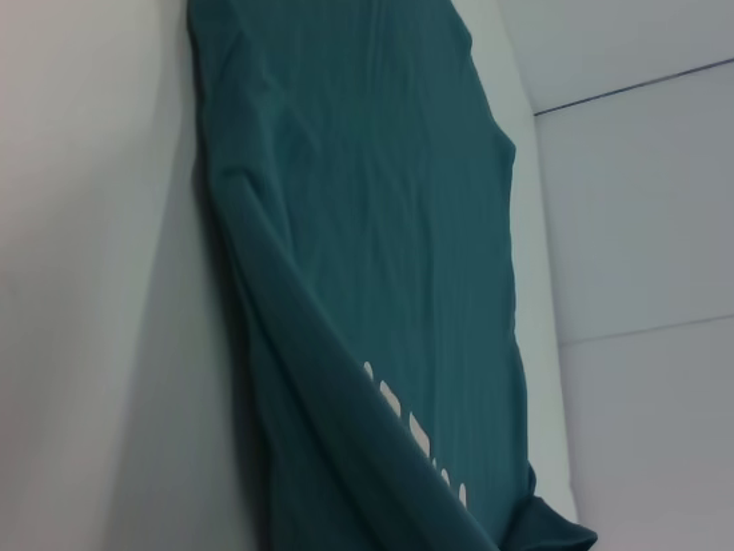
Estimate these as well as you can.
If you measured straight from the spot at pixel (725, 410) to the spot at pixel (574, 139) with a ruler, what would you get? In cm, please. Best guess: 43.2 cm.
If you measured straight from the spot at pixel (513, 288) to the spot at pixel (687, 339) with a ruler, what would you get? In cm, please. Best guess: 32.5 cm.
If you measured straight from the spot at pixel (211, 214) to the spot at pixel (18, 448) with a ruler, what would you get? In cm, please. Best guess: 11.6 cm.
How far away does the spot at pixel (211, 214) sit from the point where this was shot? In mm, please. Close to 273 mm.
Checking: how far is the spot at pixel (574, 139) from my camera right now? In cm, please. 116.0 cm, roughly.
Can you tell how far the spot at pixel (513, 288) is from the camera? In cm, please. Its depth is about 75.3 cm.
